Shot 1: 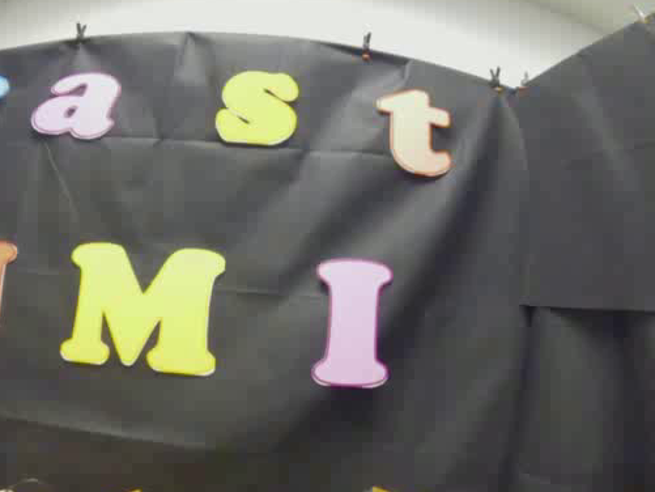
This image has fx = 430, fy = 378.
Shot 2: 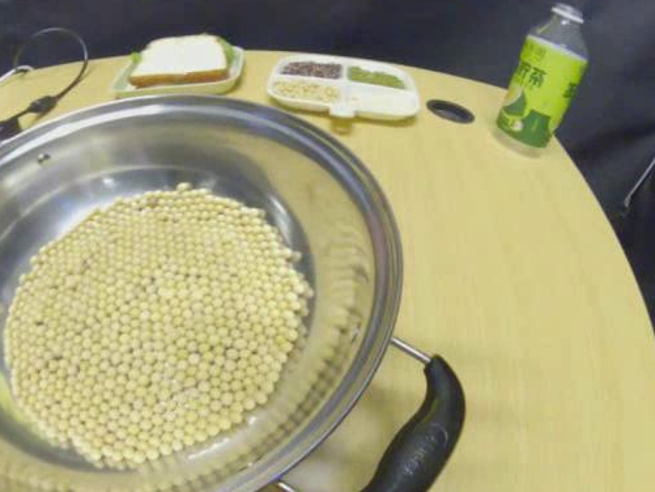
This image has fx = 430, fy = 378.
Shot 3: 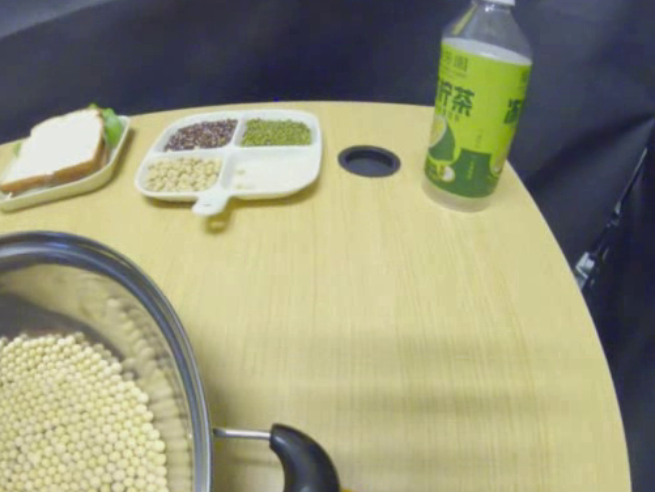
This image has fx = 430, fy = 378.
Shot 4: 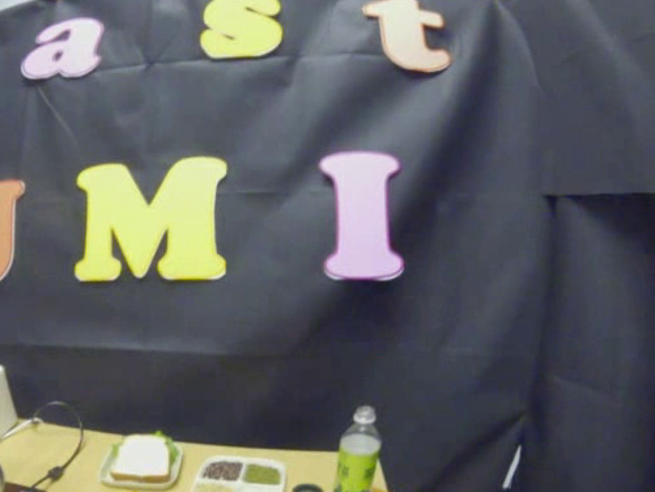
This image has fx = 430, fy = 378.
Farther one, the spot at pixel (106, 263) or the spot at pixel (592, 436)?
the spot at pixel (106, 263)
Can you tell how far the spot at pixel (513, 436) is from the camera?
0.903 m
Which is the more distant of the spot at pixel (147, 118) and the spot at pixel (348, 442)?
the spot at pixel (147, 118)
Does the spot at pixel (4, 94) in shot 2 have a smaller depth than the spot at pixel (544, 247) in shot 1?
yes
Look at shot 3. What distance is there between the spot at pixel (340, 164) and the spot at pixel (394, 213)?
0.087 m
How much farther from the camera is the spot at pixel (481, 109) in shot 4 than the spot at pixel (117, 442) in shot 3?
0.747 m
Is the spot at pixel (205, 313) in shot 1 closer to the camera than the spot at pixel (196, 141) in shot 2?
no
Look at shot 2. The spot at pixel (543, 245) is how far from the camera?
0.320 m
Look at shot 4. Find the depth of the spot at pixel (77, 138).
0.891 m
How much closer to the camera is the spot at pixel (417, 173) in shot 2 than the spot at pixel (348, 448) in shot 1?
0.480 m
